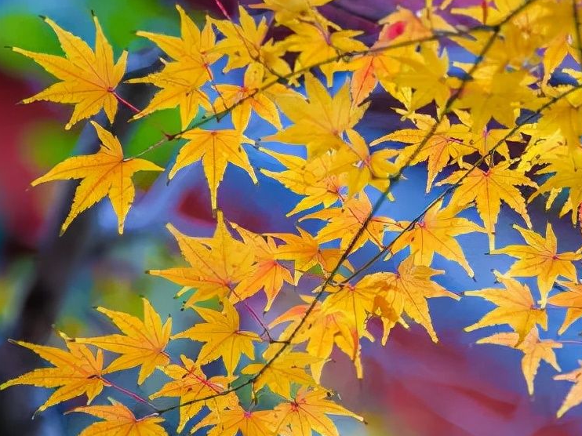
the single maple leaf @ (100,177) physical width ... 60 millimetres
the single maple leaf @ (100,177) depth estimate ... 403 millimetres
